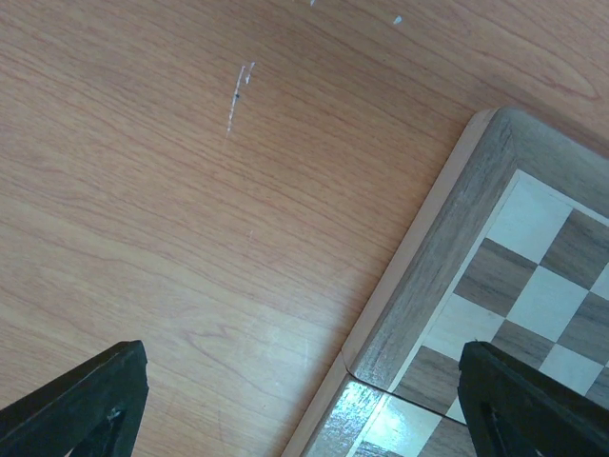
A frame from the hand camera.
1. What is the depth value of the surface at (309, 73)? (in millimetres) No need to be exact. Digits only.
176
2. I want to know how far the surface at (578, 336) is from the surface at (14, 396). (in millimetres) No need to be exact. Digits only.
293
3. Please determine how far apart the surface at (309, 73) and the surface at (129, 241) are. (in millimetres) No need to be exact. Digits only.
122
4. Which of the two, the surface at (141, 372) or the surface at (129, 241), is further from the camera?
surface at (129, 241)
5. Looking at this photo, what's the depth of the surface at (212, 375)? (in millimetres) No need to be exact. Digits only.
205
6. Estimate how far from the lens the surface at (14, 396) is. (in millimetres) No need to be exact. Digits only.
197
